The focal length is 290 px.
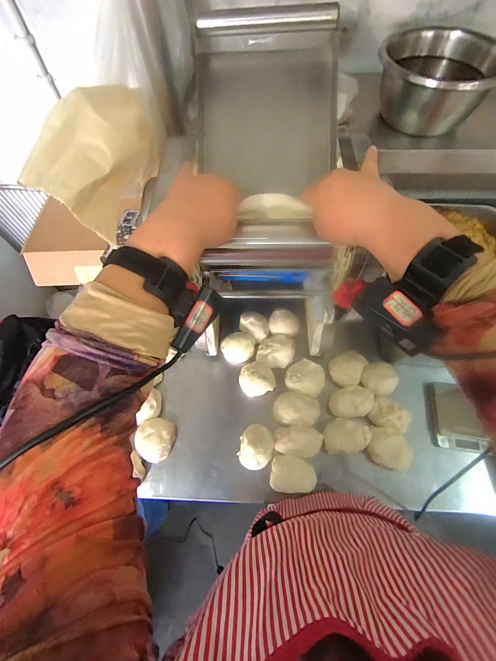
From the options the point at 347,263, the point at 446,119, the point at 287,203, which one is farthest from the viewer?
the point at 446,119

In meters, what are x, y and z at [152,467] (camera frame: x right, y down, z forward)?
(-0.177, 0.253, 0.535)

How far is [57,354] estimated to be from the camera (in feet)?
0.685

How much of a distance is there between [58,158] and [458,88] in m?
0.561

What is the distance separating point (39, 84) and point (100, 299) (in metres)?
0.787

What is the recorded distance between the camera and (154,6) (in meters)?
0.348

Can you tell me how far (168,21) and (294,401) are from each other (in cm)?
66.7

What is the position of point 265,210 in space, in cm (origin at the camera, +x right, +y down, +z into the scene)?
(2.3, -15.9, 38.1)

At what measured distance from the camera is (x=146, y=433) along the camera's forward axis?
54.4cm

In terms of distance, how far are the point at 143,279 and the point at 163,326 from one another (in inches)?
1.65

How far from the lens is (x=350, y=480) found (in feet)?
1.723

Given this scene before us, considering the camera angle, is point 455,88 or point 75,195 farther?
point 455,88

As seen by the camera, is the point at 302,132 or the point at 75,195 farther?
the point at 302,132

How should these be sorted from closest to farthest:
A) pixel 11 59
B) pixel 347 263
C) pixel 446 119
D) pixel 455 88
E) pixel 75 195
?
pixel 75 195, pixel 347 263, pixel 455 88, pixel 446 119, pixel 11 59

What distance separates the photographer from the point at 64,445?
0.187 meters

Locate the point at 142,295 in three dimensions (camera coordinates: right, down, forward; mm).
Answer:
(-84, -28, 231)

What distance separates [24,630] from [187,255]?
0.248 metres

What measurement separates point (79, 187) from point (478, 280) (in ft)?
1.199

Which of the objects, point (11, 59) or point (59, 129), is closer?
point (59, 129)

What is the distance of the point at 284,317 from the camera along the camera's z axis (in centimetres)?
64.2

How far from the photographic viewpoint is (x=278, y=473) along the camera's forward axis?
1.670 feet

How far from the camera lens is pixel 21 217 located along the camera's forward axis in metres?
1.064

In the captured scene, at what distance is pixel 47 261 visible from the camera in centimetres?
67.5
